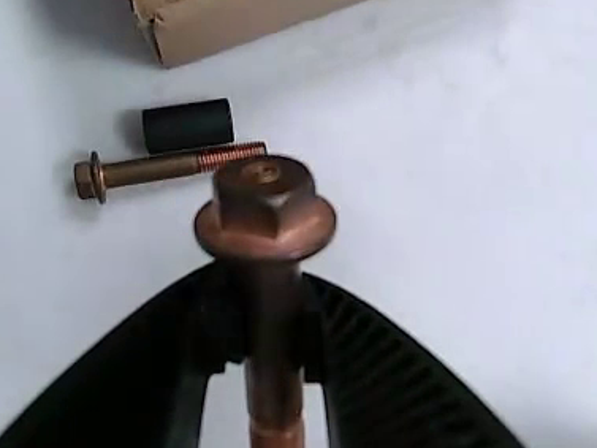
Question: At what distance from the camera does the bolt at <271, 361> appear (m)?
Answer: It's 0.127 m away.

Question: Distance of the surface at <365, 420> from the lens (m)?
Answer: Depth: 0.095 m.

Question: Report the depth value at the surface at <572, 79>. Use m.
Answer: Depth: 0.308 m.

